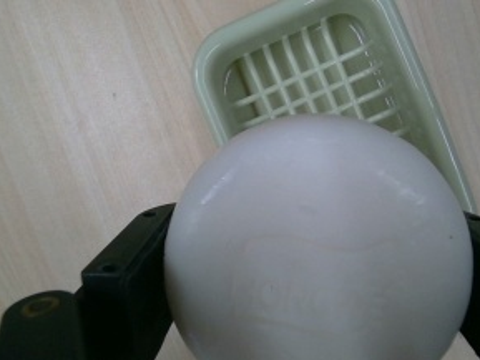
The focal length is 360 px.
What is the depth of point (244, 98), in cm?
16.5
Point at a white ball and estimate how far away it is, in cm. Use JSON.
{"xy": [318, 244], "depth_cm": 6.7}
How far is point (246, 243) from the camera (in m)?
0.07
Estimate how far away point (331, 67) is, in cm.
16.2
